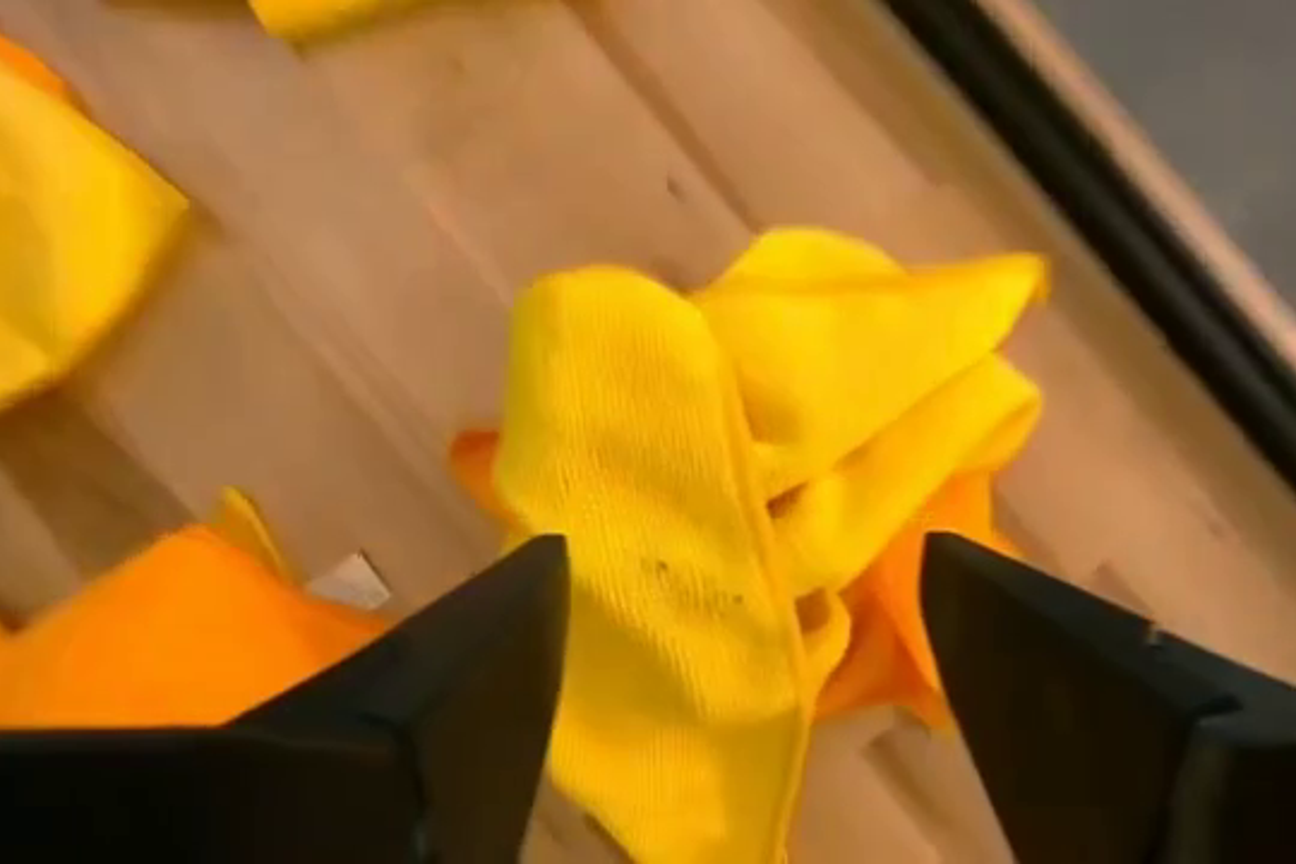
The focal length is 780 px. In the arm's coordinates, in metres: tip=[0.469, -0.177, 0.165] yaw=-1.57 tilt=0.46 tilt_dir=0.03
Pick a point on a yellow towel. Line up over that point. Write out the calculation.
Yellow towel: at (750, 421)
Spot straight below the gripper: (727, 541)
Gap right in the picture ≈ 0.006 m
Gap up in the picture ≈ 0.030 m
Picture right, in the arm's axes = (cos(yaw), sin(yaw)) = (cos(-1.57), sin(-1.57)) = (0.001, -1.000)
Picture up, in the arm's axes = (-sin(yaw), cos(yaw)) = (1.000, 0.001)
Move = gap right · picture right + gap up · picture up = 0.006 · (0.001, -1.000) + 0.030 · (1.000, 0.001) = (0.030, -0.006) m
Target = tip + move = (0.469, -0.177) + (0.030, -0.006) = (0.499, -0.183) m
Distance to move = √(0.030² + (-0.006)²) = 0.031 m
Lined up before moving (within 0.02 m)? 0.031 ≥ 0.02, so no
